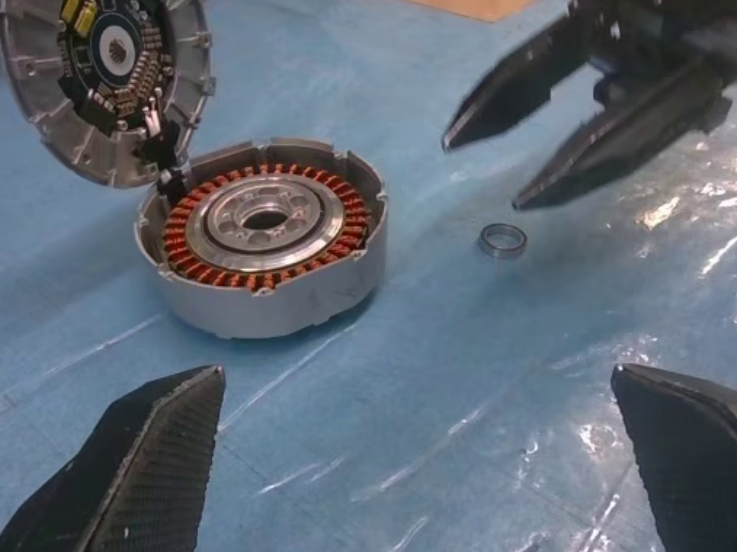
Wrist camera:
> Reading the photo row by row from the top, which of the lid or the round metal housing would you reach first?
the lid
> To slide the lid away from the round metal housing, which way should I push it, left or right, from the camera's view?
left
> If the lid is struck on the side facing away from the round metal housing, which way does it get knocked from the camera's view, right or left?
right
